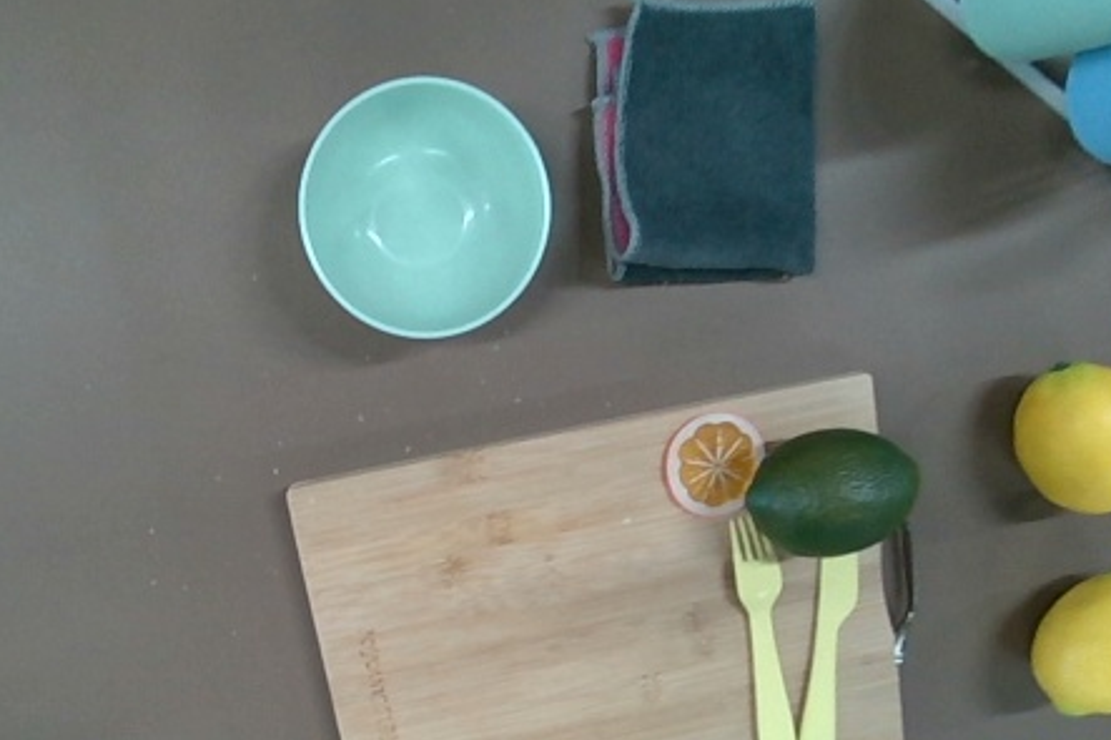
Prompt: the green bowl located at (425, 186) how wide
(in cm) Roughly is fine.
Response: roughly 12 centimetres

